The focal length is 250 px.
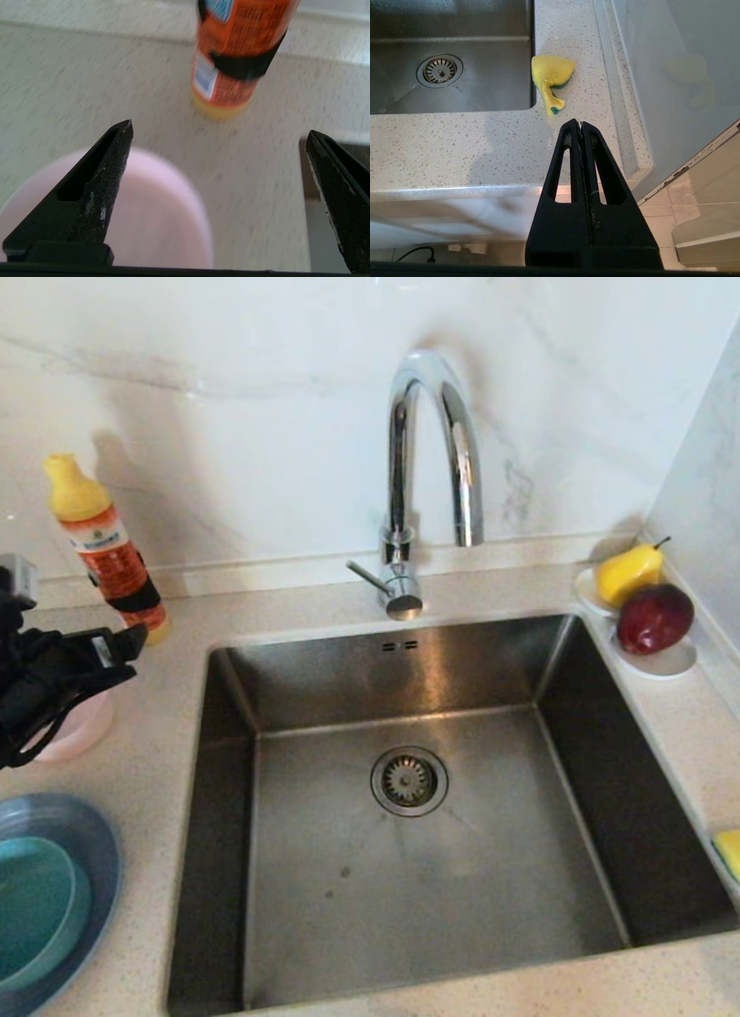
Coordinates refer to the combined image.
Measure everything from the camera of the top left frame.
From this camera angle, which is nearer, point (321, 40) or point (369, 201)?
point (369, 201)

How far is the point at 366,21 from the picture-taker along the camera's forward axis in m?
0.239

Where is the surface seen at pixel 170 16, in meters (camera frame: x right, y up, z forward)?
(-0.014, 0.116, 0.240)

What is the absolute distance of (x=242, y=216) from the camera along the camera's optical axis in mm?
186

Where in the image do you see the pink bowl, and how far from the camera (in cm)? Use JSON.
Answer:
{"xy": [148, 215], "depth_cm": 18.0}

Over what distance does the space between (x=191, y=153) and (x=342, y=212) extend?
13.1 centimetres

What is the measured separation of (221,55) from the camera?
0.502 ft

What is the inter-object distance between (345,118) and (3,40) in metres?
0.331

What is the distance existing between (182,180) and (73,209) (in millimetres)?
114

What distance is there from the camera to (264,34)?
0.133m

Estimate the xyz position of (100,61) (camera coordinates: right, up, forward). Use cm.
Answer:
(-7.9, 7.2, 23.9)

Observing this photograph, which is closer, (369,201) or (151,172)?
(369,201)

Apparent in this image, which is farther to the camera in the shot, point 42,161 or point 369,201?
point 42,161

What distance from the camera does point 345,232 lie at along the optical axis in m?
0.084

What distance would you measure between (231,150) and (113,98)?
0.366ft

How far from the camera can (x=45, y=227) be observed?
6.5 centimetres

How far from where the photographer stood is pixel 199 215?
164 mm

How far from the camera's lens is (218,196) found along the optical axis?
191 mm
